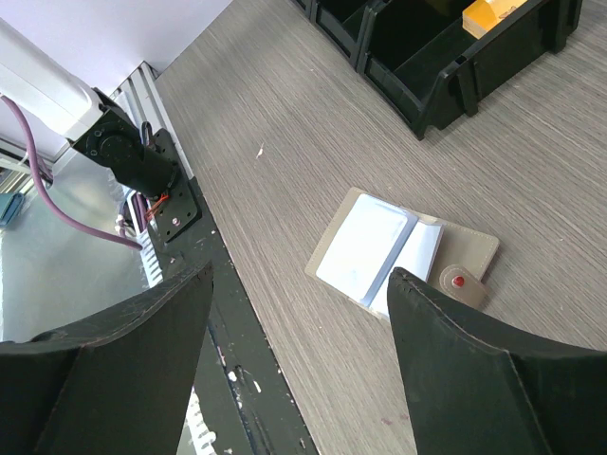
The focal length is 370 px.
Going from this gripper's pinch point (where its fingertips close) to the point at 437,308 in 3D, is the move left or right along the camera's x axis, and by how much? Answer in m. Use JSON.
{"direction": "right", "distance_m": 0.037}

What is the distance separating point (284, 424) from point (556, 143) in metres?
0.35

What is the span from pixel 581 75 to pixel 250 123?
14.35 inches

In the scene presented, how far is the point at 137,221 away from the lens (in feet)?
1.82

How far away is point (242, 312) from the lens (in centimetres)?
41.2

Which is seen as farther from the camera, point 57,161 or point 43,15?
point 57,161

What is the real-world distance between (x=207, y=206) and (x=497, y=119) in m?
0.35

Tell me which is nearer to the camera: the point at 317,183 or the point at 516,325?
the point at 516,325

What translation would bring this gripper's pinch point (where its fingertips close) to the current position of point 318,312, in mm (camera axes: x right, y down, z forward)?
(16, 66, 218)

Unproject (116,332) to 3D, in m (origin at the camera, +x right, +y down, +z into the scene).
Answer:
(-0.040, 0.022, 0.078)

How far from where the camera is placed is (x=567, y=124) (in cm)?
31.1

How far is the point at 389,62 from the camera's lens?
1.302 feet

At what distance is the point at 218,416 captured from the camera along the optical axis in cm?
38.4

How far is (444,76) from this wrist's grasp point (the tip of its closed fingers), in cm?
23.1

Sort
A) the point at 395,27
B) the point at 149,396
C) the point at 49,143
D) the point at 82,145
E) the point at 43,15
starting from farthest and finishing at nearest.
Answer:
the point at 49,143 > the point at 43,15 > the point at 82,145 > the point at 395,27 > the point at 149,396

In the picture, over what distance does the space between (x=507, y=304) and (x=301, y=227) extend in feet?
0.69

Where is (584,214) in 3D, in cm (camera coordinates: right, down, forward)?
(21.6, -1.0, 28.4)

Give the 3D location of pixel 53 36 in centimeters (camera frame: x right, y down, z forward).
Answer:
(-42.4, -32.2, 62.0)

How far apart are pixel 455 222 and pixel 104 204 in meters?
0.55

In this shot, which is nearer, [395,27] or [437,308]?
[437,308]

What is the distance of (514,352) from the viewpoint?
0.06 metres

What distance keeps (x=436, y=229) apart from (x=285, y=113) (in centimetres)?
25.8

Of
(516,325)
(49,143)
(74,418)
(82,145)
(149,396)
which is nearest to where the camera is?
(74,418)

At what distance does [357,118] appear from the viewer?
42.0 cm

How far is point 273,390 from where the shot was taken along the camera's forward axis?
1.197ft

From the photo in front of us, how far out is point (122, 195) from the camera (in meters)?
0.60

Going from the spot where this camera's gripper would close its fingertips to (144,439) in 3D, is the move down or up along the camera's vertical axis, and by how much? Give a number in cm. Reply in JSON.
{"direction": "down", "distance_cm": 3.3}
